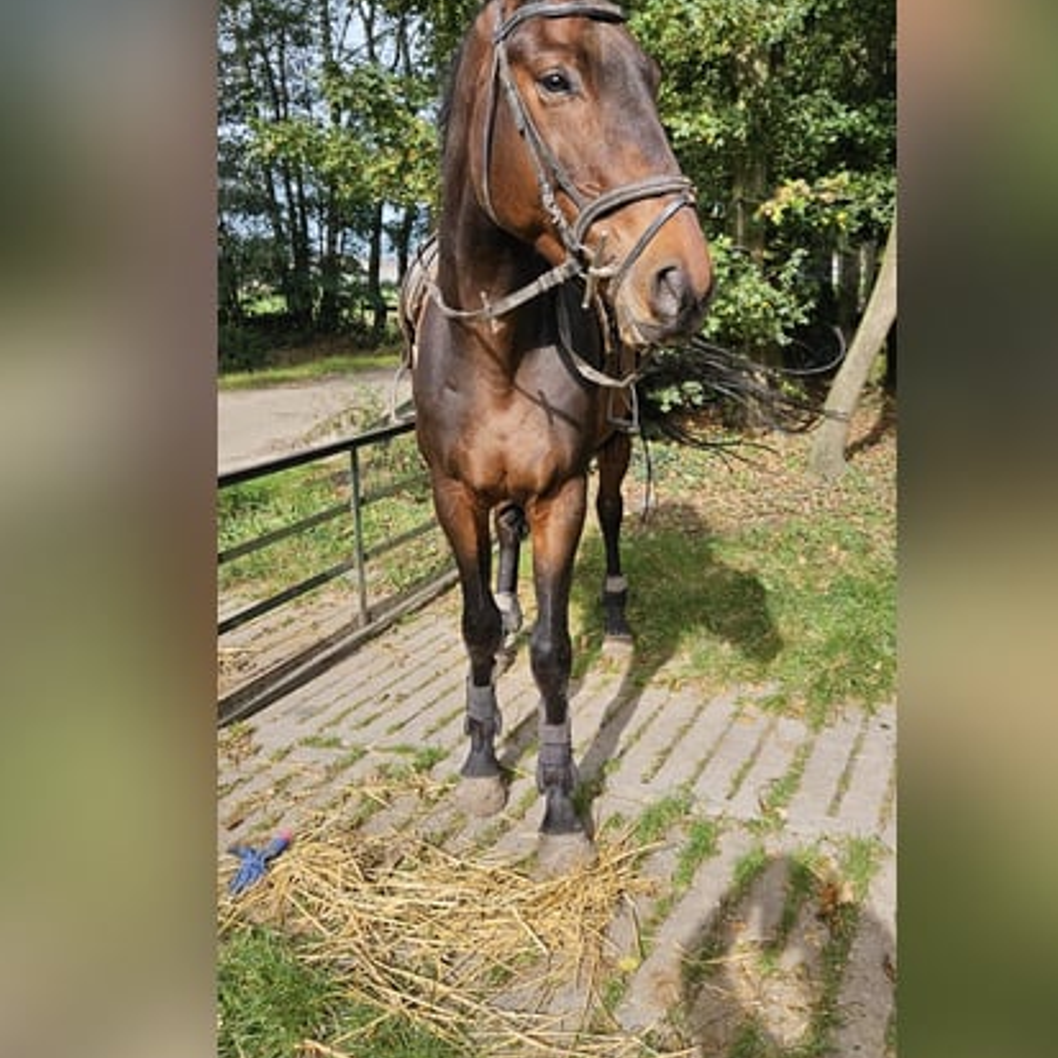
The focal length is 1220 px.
Distance between the dark bay horse at x=546, y=313 and the hay pile at x=459, y=938 please
Give it in metres.

approximately 1.29 m

